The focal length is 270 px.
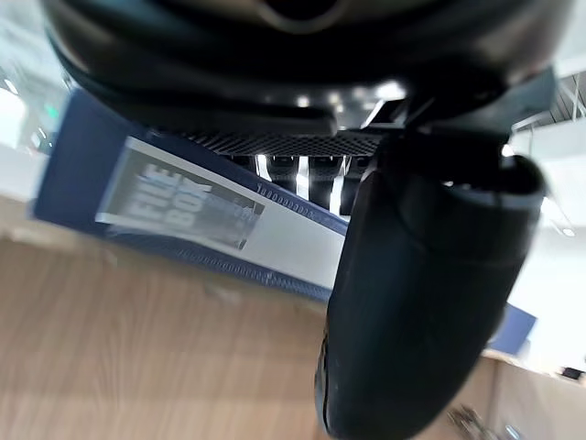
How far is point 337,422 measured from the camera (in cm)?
7.1

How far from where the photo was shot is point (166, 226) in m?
0.088

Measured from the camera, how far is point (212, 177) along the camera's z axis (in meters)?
0.088

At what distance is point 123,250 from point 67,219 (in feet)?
0.055

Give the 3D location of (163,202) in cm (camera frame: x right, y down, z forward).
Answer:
(-4.4, -1.0, 8.6)

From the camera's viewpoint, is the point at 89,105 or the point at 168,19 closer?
the point at 168,19

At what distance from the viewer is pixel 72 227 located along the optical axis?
79 millimetres

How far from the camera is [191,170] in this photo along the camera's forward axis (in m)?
0.085

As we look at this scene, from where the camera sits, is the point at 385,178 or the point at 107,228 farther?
the point at 107,228

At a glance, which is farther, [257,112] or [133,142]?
[133,142]

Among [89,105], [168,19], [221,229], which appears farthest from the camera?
[221,229]

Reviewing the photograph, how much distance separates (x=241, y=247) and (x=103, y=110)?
0.055m

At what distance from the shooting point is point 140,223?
85 millimetres

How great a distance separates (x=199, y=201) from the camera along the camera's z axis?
8.9 cm

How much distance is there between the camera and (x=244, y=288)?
10.3cm

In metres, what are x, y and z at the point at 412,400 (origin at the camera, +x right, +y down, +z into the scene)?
(0.024, 0.037, 0.061)

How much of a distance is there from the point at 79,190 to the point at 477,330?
0.343 feet

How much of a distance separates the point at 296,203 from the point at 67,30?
72 mm

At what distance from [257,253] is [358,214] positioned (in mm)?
53

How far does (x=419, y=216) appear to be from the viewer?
0.151 ft

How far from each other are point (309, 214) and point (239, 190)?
0.027m

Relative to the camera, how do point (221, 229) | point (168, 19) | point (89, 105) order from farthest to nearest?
1. point (221, 229)
2. point (89, 105)
3. point (168, 19)

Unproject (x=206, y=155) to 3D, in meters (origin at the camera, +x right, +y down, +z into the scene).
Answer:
(-0.030, -0.024, 0.085)
